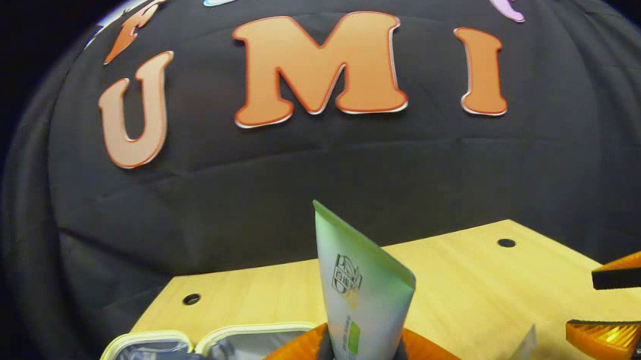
The spot at (283, 294) from the white-and-green tube @ (359, 287), distance? A rough figure will do. About 20 in.
In three-dimensional space, how far apart are the spot at (221, 106) and the spot at (381, 90)? A rough figure will do. I'd say 14 in.
The spot at (175, 325) vs the white-and-green tube @ (359, 287): is the first one nearer the camera? Return a boolean. False
Determine whether the spot at (458, 239) is positioned farther from the camera than the spot at (221, 106). Return a boolean. True
Between the spot at (381, 90) and the spot at (426, 343), what's closest to the camera? The spot at (426, 343) is closer.
How far back from the lens is the spot at (323, 164)? A rough figure will do. The spot at (323, 164) sits about 22 in away.
The spot at (283, 294) — depth? A rough figure will do. I'd estimate 20 in.
Estimate the real-world distance between the spot at (458, 239) and the spot at (323, 164). A rough figure will do. Estimated: 18 in.
